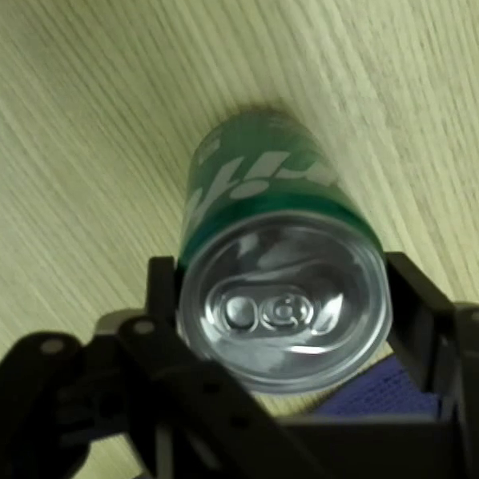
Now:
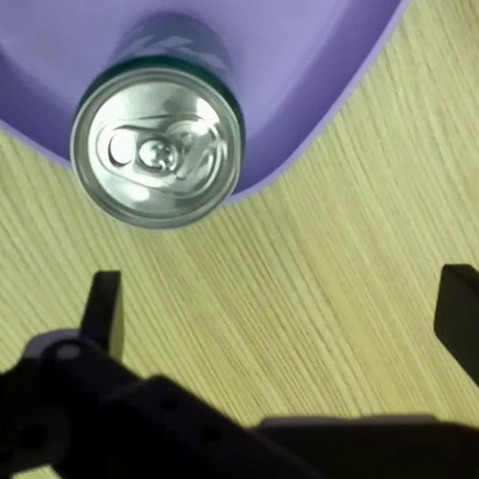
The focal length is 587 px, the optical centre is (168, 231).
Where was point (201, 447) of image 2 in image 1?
on the gripper
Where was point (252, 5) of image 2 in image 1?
out of view
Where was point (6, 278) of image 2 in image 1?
out of view
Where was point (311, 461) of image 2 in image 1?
on the gripper
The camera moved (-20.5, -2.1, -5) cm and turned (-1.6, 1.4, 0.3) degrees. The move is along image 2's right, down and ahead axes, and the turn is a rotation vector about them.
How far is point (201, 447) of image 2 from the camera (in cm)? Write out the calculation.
Same point in image 1: it moves with the camera, so can't triangulate
Depth ≈ 8.4 cm
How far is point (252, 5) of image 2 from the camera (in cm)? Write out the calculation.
Same point in image 1: out of view, so can't triangulate
Depth ≈ 26.3 cm
